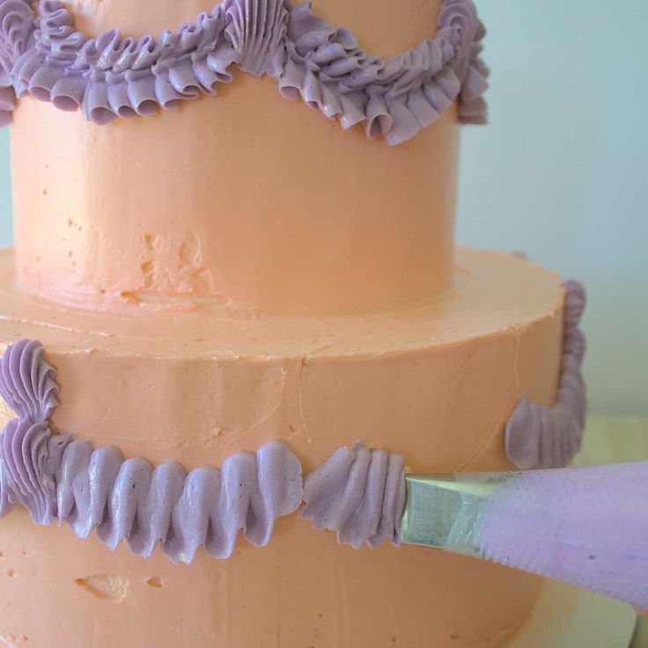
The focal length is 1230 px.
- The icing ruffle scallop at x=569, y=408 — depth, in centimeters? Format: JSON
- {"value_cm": 35}
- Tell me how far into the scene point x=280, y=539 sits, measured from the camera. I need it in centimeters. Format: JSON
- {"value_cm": 29}
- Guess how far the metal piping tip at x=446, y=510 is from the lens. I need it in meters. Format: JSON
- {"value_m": 0.29}
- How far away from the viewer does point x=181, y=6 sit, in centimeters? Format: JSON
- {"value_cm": 29}
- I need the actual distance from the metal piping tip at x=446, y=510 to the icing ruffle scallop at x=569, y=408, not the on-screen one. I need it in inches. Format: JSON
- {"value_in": 3}
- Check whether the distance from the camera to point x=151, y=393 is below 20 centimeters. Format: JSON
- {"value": false}
